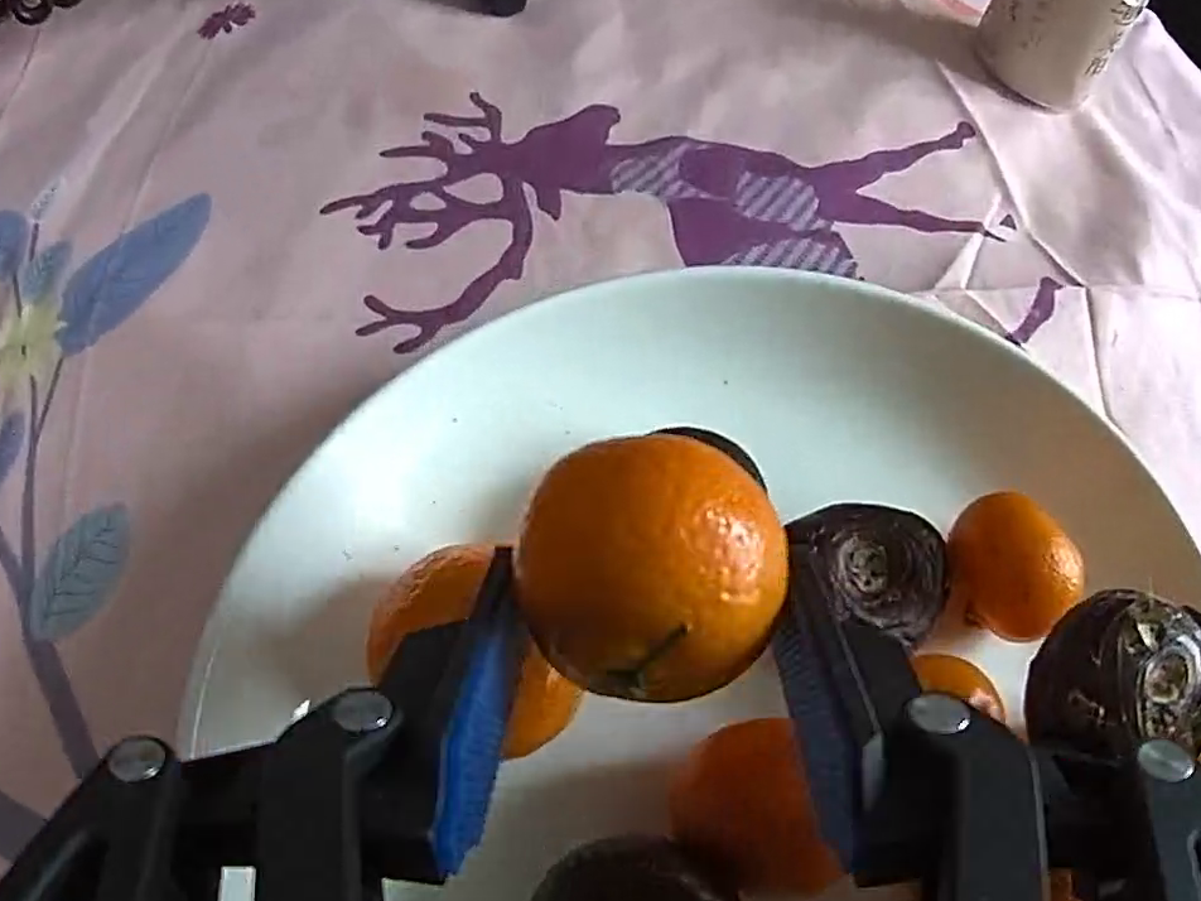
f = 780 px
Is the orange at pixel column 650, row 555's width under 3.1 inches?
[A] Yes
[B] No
A
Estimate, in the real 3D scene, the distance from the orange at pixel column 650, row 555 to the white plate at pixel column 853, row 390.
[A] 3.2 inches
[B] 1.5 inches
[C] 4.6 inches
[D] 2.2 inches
C
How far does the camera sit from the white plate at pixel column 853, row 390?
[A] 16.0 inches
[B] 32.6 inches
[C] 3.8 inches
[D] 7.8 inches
D
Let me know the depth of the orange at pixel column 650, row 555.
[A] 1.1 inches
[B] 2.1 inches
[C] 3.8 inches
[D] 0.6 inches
C
